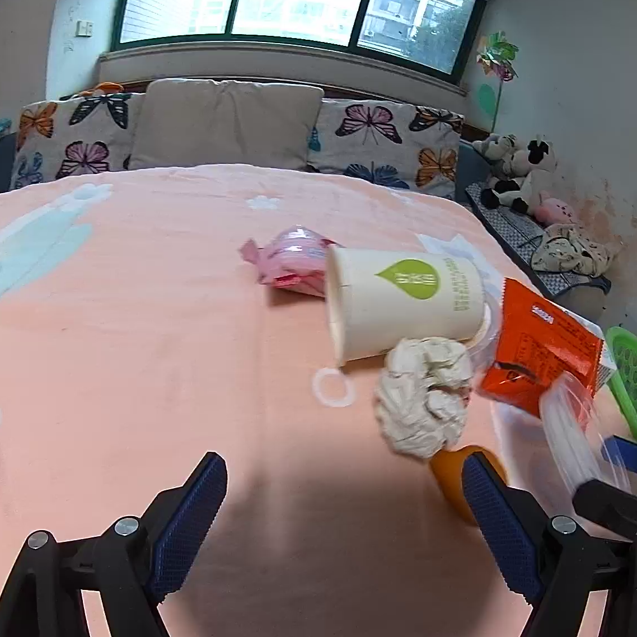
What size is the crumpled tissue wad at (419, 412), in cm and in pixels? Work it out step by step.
True size ≈ 6.3 cm
Edges: (412, 457), (432, 337)
Size in the image = √((432 - 412)² + (457 - 337)²) = 122 px
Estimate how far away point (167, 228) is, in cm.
29.1
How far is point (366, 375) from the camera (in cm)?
21.7
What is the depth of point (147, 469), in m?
0.144
